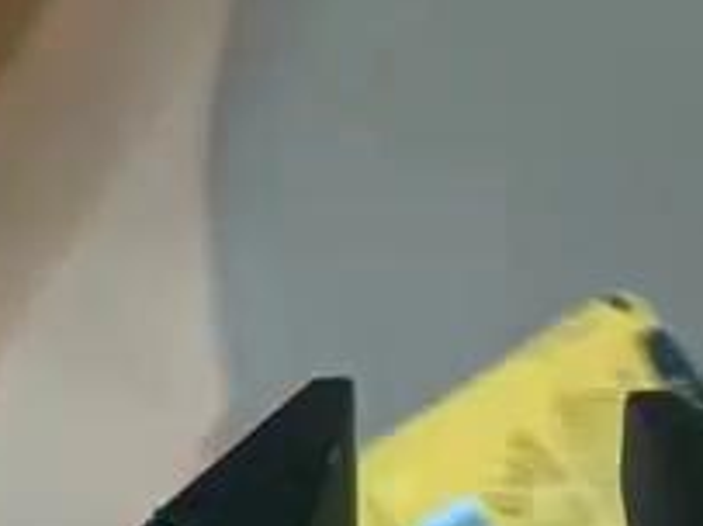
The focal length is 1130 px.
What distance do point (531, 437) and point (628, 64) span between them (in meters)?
0.091

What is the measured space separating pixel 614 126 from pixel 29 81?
0.128 meters

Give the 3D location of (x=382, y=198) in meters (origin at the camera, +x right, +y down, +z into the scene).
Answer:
(0.007, -0.014, 0.237)

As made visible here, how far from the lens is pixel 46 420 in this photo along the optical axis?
219mm

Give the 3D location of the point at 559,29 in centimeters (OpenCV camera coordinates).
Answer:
(4.8, -5.3, 25.3)

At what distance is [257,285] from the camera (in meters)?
0.229

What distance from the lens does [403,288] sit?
0.230 m

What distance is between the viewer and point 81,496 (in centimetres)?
21.4

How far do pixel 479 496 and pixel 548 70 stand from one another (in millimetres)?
97

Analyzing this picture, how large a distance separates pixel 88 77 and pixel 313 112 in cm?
4.9

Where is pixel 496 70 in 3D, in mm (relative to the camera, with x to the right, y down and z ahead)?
(33, -43, 248)

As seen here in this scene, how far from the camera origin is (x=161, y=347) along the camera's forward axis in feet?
0.736

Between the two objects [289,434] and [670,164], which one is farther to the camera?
[670,164]

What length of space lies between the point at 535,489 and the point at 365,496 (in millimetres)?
32

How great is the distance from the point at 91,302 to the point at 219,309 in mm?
26

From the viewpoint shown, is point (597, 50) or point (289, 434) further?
point (597, 50)

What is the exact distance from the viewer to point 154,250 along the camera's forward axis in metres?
0.232

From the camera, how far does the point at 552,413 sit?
0.216m

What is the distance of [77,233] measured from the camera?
0.763 ft

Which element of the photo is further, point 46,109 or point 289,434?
point 46,109

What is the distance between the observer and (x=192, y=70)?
0.247 m
